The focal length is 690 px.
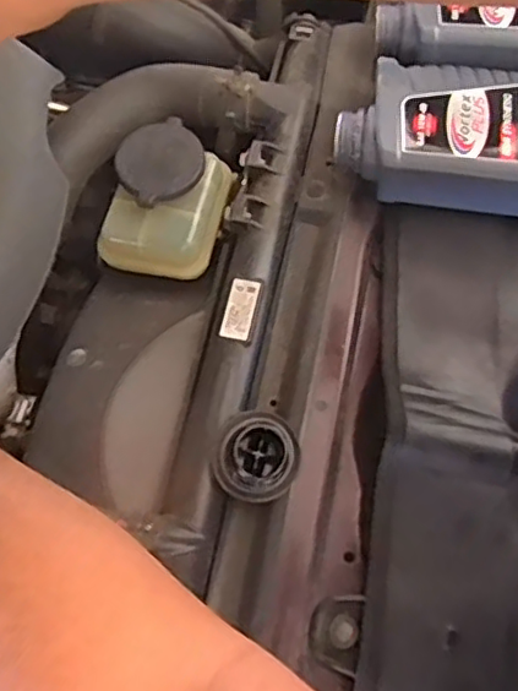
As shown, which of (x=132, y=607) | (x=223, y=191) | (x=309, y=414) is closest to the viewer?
(x=132, y=607)

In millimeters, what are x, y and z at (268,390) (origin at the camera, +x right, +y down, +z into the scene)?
(8, 30, 503)

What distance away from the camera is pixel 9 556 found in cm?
31.4

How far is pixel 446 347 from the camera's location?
0.500m

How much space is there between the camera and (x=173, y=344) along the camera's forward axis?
0.528 m

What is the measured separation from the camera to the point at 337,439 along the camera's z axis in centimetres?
48.5

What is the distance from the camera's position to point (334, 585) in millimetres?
463

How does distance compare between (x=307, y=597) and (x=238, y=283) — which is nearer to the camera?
(x=307, y=597)

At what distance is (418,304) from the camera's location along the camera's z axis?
1.676ft

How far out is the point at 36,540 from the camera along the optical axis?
31.9cm

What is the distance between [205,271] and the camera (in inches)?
21.27

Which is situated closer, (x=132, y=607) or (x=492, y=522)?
(x=132, y=607)

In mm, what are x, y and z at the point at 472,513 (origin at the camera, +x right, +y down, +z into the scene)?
(139, 108, 454)

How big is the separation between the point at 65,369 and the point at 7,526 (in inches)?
8.23

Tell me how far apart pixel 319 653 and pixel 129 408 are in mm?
202

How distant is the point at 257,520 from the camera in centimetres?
46.8

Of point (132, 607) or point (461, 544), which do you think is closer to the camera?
point (132, 607)

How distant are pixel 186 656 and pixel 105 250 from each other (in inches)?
12.76

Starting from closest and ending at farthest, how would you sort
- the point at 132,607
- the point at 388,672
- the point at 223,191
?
1. the point at 132,607
2. the point at 388,672
3. the point at 223,191

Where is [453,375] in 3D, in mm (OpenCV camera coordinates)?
(140, 21, 491)

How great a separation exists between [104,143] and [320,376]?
25.6 cm

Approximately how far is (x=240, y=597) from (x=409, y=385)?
0.563 ft

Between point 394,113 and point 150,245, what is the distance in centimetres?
20.7
